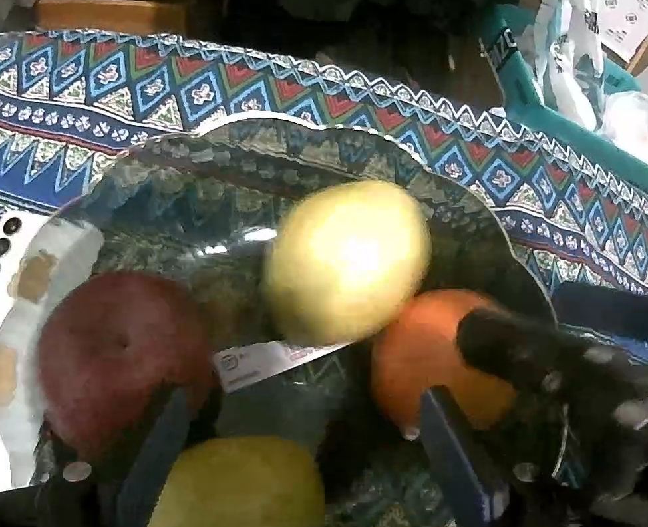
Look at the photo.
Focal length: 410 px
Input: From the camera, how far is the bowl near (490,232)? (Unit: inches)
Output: 7.5
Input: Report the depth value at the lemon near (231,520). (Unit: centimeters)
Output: 10.4
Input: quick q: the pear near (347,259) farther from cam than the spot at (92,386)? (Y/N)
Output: Y
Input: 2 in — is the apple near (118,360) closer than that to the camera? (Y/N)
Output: N
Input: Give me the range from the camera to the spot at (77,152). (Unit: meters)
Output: 0.216
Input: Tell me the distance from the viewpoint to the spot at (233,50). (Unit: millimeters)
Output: 256
